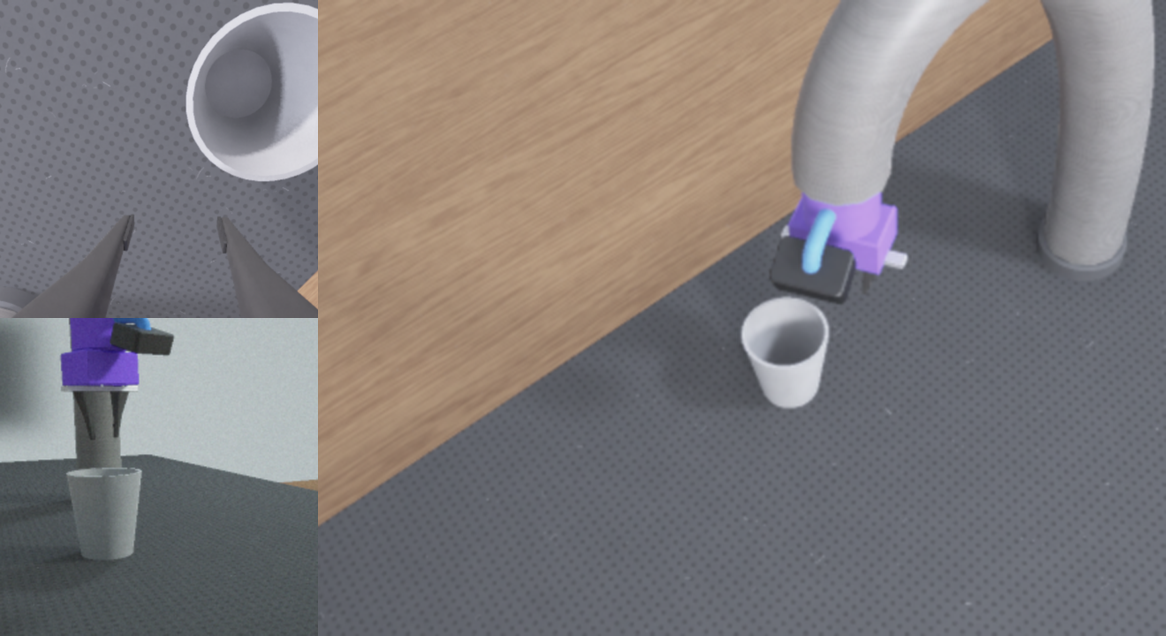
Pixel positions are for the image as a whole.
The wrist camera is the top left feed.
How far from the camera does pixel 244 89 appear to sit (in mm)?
202

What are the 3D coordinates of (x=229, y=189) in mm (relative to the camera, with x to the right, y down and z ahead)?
(64, 27, 236)

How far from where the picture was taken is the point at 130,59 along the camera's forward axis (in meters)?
0.21

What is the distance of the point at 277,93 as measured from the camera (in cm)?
18.9

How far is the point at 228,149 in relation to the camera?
15.3cm

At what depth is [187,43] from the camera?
0.20m

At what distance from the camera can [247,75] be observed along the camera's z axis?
0.649 feet

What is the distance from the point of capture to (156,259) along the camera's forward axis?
270 mm

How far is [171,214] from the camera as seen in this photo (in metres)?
0.25

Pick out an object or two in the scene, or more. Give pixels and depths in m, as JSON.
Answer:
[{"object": "cup", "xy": [274, 92], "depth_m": 0.193}]

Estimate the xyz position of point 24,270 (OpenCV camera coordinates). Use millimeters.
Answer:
(-139, 115, 289)
